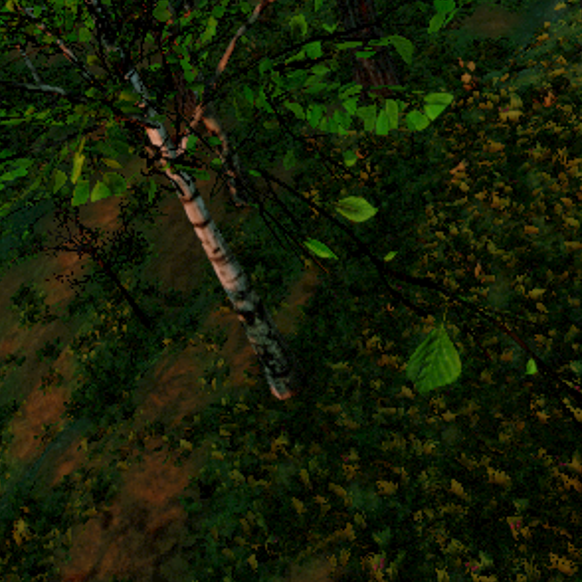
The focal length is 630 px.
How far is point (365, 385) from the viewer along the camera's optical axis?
11126mm

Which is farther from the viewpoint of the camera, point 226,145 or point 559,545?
point 226,145

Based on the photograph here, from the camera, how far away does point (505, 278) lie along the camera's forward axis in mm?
11274

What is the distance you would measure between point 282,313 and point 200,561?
16.0ft

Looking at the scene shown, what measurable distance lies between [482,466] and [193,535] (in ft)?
15.0

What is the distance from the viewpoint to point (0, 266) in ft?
62.6

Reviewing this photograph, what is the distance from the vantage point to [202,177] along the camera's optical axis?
13.7 feet

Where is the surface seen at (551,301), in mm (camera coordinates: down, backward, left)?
(84, -10470, -3906)

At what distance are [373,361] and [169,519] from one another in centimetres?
432

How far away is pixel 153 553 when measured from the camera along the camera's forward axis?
34.7ft

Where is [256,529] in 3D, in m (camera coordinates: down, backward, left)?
(3.52, -10.02, 0.61)

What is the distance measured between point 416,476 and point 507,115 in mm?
7666

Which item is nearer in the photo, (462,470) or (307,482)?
(462,470)

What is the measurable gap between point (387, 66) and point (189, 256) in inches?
300

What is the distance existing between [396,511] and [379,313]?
365 centimetres

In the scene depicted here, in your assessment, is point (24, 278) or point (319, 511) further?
point (24, 278)

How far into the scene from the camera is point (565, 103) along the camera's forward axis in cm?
1274

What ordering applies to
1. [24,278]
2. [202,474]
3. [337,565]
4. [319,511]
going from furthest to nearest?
1. [24,278]
2. [202,474]
3. [319,511]
4. [337,565]

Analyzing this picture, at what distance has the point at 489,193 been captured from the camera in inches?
481

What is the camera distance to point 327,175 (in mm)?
15473

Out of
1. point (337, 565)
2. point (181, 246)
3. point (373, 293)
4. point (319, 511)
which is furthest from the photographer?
point (181, 246)

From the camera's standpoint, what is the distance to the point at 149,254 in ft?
55.5

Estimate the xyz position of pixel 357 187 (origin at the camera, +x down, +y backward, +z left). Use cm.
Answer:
(-244, -1460, -142)
